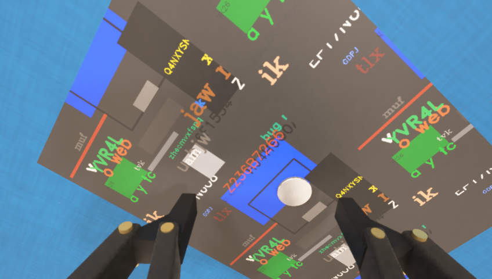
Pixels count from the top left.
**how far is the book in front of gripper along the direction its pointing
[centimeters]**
1.9 cm.

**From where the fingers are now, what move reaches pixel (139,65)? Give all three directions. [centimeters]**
Left 5.7 cm, up 6.1 cm, forward 1.9 cm.

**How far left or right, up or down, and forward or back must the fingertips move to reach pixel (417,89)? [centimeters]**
Right 6.7 cm, up 5.1 cm, forward 1.8 cm.

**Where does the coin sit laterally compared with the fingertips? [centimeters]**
Right 1.6 cm.

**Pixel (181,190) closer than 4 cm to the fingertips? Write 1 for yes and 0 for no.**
0

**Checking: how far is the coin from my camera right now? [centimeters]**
13.0 cm.

